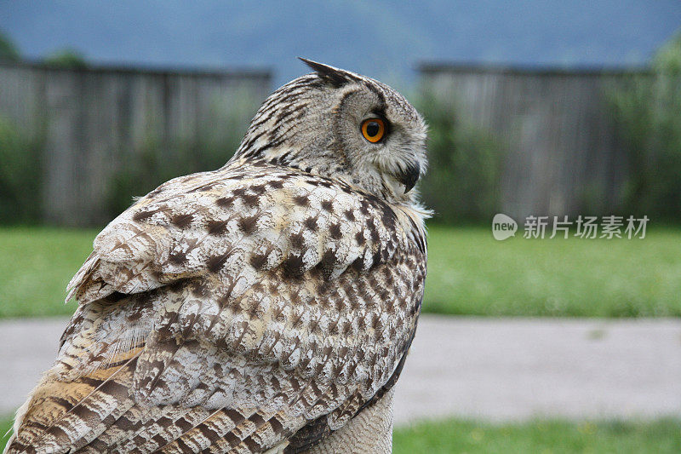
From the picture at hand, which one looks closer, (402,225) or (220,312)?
(220,312)

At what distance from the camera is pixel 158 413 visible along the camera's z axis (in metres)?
1.96

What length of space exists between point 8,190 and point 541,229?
11.4m

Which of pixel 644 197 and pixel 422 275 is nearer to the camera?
pixel 422 275

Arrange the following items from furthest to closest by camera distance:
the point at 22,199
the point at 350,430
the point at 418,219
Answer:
1. the point at 22,199
2. the point at 418,219
3. the point at 350,430

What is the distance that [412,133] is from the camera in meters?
2.74

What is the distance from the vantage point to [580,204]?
47.2ft

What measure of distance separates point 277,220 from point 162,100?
42.0 feet

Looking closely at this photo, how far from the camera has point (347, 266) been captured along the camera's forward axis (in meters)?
2.24

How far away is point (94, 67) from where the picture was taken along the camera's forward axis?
46.0 feet

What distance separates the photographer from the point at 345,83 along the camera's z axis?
8.41ft

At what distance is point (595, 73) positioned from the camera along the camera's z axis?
14125 mm

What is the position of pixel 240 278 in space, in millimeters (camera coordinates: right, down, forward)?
(-310, 158, 2045)

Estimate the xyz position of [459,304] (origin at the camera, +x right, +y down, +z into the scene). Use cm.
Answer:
(148, 97, 823)

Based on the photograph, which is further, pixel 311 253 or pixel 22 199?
pixel 22 199

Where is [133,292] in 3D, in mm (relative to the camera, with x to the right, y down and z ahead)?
(-618, 195, 1965)

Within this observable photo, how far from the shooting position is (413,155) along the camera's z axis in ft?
9.04

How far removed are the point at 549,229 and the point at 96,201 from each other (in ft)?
32.0

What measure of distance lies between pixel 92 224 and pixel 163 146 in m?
2.37

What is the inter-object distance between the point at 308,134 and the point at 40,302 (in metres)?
6.54

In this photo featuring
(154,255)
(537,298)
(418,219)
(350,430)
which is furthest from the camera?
(537,298)

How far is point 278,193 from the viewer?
7.22ft

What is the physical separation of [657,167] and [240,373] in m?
13.9
